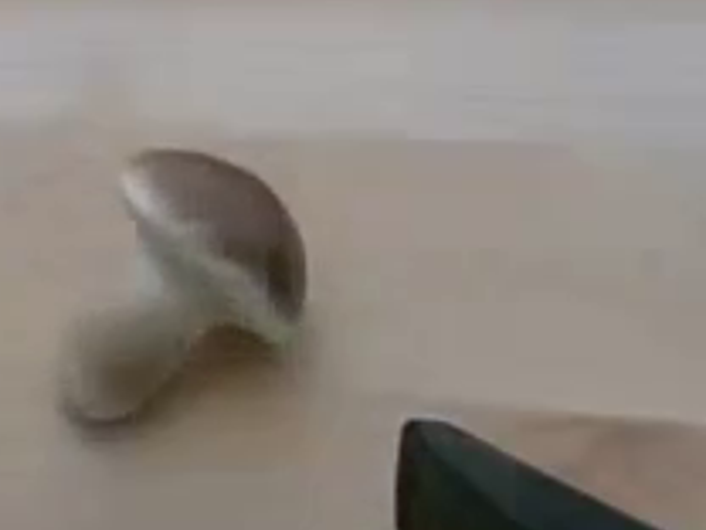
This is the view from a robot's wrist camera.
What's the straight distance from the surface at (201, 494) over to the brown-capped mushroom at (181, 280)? Around 28 mm.
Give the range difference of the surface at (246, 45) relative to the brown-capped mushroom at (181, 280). That's about 58 mm.
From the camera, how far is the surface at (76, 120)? Maybe 189 mm.
